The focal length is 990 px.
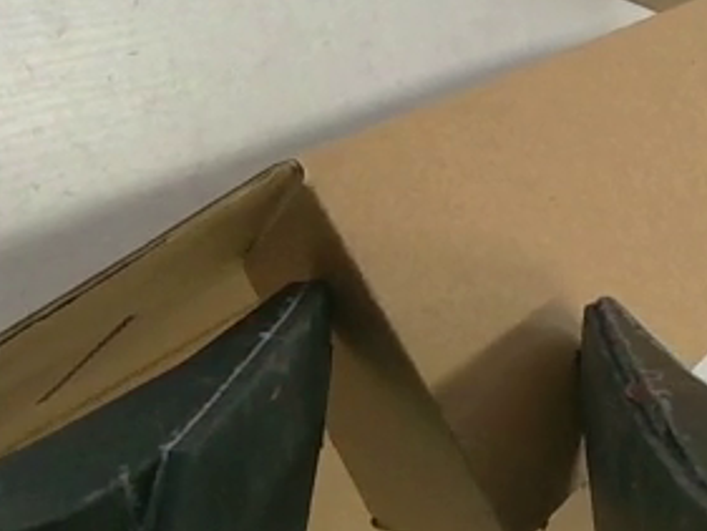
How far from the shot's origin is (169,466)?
0.085 m

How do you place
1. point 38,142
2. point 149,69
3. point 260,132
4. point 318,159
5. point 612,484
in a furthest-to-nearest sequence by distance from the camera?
point 260,132 > point 149,69 > point 38,142 > point 318,159 > point 612,484

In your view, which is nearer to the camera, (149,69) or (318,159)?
(318,159)

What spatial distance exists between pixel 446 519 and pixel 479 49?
325 mm

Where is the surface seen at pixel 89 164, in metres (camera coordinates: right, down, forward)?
(-0.077, -0.030, 0.303)

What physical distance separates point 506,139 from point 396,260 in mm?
34

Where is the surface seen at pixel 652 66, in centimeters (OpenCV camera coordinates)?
(6.0, -4.0, 19.1)

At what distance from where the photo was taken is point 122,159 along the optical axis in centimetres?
31.0

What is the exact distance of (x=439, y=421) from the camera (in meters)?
0.139

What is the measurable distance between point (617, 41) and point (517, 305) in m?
0.069

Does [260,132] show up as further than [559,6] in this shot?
No

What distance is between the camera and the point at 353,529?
1.195 ft

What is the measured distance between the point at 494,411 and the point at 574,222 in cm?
3.9

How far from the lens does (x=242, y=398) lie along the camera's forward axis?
4.13 inches

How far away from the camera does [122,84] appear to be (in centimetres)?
31.2

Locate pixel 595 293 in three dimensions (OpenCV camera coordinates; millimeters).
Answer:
(40, 5, 160)

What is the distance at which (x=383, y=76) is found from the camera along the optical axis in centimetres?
39.6

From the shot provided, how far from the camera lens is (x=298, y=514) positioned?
134 millimetres

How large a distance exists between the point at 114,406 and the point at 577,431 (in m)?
0.075

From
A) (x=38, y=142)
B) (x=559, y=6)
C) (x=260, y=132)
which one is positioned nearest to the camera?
(x=38, y=142)

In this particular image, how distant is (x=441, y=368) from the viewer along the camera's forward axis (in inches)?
5.51

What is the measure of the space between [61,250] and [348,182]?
0.567 feet
